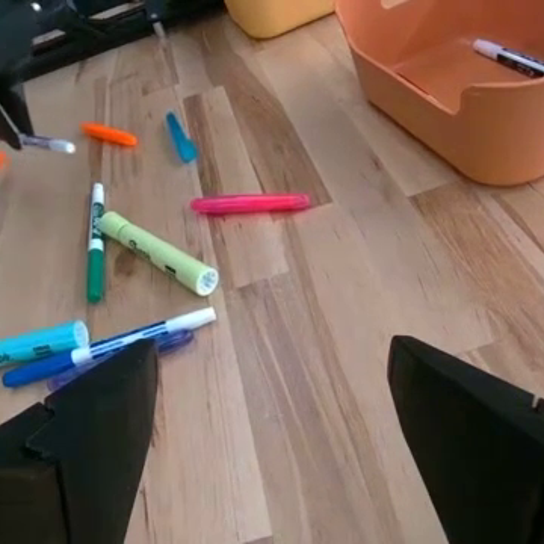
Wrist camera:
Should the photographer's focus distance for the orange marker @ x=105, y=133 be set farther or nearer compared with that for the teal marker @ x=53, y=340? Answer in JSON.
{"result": "farther"}
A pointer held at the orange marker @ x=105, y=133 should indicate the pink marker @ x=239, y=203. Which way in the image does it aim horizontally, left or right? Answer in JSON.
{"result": "right"}
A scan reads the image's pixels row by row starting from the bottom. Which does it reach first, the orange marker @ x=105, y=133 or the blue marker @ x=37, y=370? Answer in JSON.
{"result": "the blue marker"}
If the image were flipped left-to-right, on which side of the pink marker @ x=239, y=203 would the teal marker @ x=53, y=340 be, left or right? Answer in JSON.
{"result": "right"}
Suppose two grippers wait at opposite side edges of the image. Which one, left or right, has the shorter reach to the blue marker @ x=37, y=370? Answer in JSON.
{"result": "left"}
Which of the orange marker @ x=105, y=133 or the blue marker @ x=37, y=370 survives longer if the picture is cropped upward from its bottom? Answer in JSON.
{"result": "the orange marker"}
